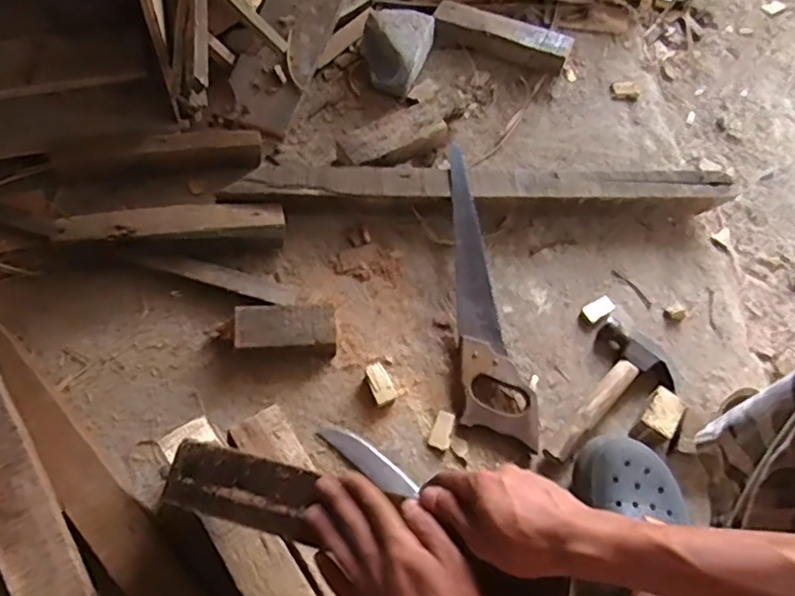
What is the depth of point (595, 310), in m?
0.851
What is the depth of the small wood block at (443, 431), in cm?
77.0
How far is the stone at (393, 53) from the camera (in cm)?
101.1
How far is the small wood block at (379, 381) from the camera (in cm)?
78.7
